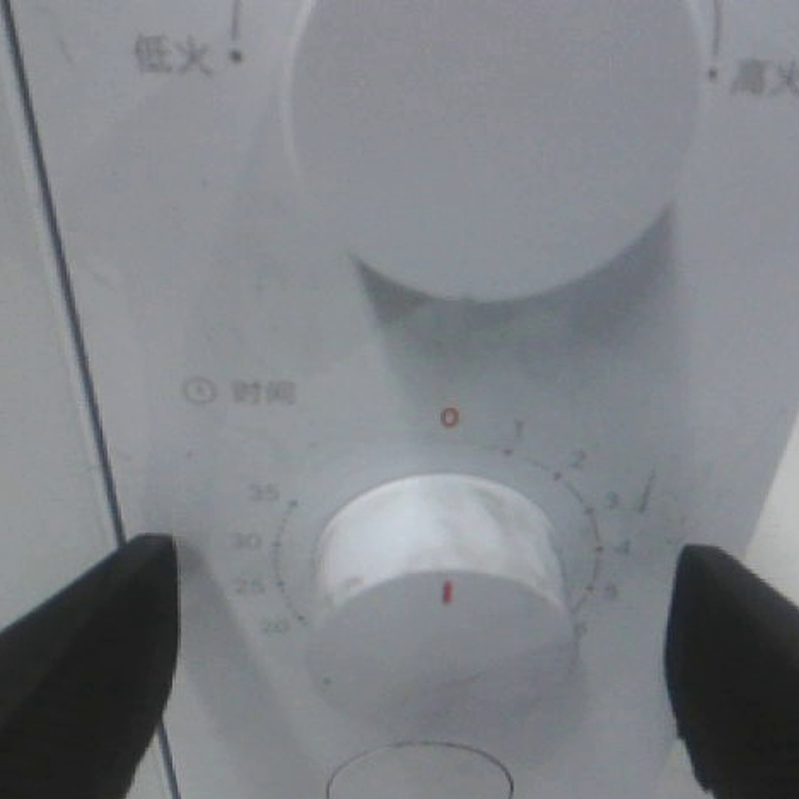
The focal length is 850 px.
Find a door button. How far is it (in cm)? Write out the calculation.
Location: (419, 791)
Edge pixels: (332, 780), (511, 780)
Apparent size = 511 - 332 = 179 px
Actual size ≈ 3.3 cm
Depth = focal length × actual size / apparent size = 850 × 3.3 / 179 = 15.7 cm
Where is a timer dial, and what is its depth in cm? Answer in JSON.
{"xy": [432, 589], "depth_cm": 10.8}
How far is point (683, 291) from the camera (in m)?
0.10
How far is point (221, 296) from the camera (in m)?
0.10
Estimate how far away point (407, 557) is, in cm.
10.8
